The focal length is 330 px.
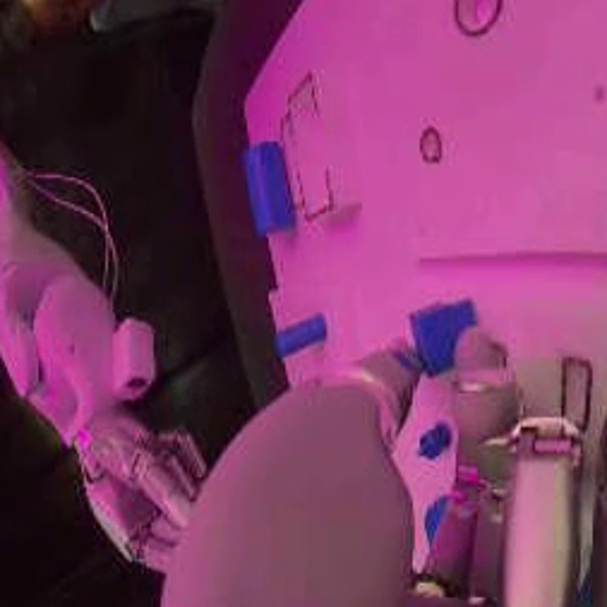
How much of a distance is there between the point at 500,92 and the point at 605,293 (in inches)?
2.67

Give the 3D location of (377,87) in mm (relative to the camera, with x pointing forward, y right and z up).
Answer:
(157, 32, 90)

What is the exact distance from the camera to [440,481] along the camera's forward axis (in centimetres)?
18.0

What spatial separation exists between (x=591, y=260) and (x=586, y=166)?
25 millimetres

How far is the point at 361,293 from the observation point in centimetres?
20.7

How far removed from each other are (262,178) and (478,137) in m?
0.18

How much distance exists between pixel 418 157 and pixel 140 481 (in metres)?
0.27

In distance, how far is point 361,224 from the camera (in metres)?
0.20

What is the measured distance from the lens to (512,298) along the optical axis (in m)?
0.11

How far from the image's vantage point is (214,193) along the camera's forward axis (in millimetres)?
506

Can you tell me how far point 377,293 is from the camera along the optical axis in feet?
0.63

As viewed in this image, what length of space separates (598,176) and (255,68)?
310mm

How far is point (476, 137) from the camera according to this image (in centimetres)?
11.0

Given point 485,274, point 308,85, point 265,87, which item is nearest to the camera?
point 485,274

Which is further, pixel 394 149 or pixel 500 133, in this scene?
pixel 394 149

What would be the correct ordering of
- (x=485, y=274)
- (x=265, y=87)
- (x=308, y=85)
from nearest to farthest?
1. (x=485, y=274)
2. (x=308, y=85)
3. (x=265, y=87)

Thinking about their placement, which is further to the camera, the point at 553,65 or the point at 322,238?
the point at 322,238

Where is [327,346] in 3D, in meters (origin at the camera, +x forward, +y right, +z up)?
(0.263, 0.019, -0.027)

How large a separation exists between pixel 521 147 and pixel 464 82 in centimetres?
3.3

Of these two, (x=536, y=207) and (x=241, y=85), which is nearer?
(x=536, y=207)

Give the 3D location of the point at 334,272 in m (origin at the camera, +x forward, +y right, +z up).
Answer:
(0.233, 0.021, 0.018)

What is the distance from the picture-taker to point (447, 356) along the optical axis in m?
0.13

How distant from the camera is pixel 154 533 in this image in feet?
0.85
